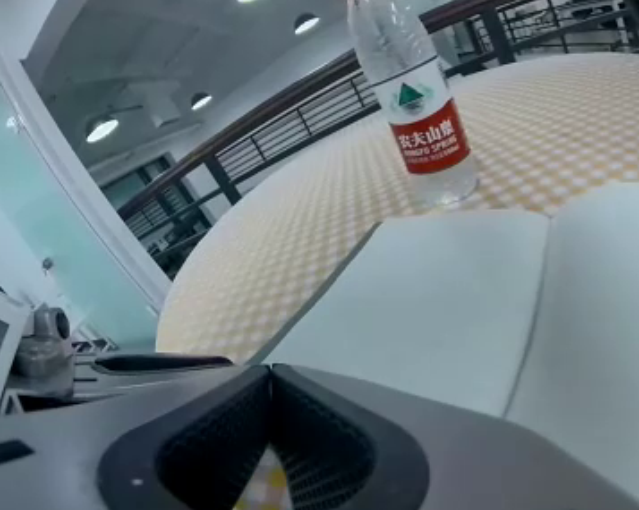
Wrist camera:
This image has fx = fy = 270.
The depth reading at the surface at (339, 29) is four hundred twenty-seven centimetres.
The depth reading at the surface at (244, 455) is nine centimetres.
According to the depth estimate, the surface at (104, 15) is one hundred seventy-eight centimetres from the camera.
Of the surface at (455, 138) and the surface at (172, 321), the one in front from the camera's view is the surface at (455, 138).
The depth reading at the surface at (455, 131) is twenty-one centimetres.
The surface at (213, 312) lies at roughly twenty-nine centimetres from the camera.
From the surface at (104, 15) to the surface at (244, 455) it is four hundred seven centimetres.
